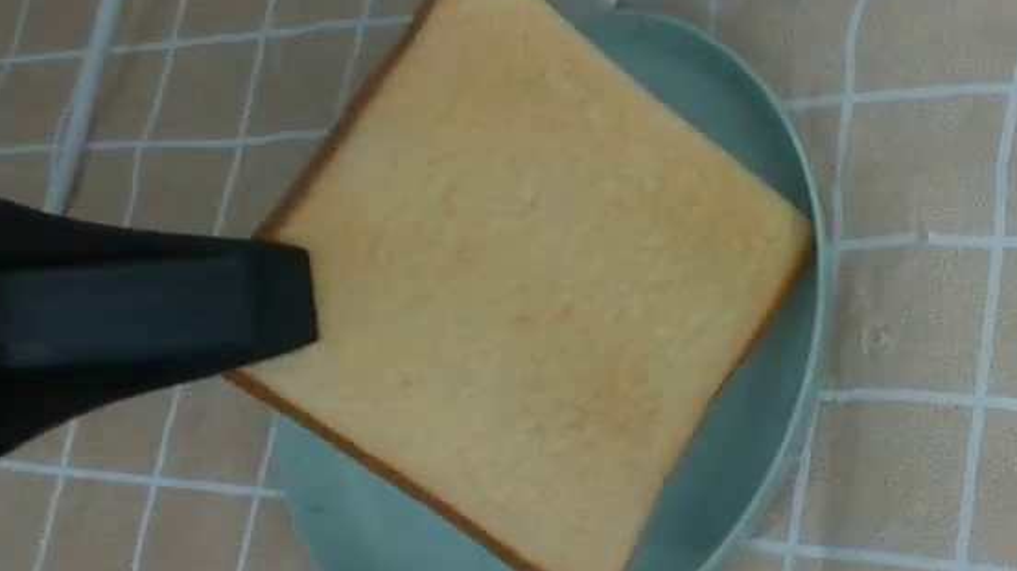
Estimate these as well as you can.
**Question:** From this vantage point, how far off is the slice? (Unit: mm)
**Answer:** 397 millimetres

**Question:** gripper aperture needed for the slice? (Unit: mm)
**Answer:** 111 millimetres

